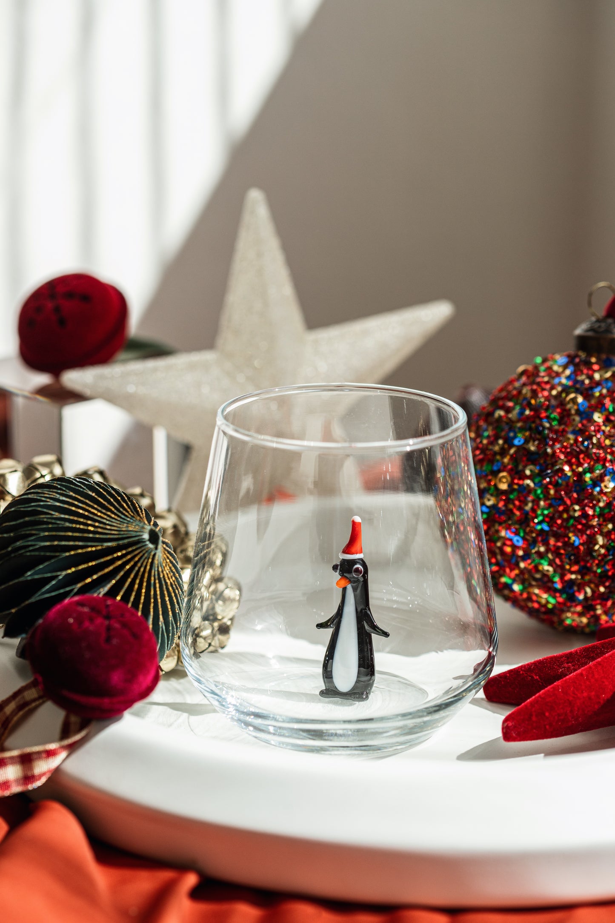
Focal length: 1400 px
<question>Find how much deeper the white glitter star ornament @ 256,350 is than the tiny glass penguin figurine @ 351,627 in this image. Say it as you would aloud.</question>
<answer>twenty-nine centimetres</answer>
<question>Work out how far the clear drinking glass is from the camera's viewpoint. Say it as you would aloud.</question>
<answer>forty-one centimetres</answer>
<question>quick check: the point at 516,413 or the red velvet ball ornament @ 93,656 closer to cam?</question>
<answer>the red velvet ball ornament @ 93,656</answer>
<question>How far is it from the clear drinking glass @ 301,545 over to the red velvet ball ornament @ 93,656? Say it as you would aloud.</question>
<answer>seven centimetres</answer>
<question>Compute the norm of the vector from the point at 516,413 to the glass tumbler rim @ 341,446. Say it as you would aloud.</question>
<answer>ten centimetres</answer>
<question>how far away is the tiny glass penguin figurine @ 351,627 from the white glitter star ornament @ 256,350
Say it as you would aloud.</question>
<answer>thirty-one centimetres</answer>
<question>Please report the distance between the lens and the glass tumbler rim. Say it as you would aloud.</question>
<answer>thirty-eight centimetres</answer>
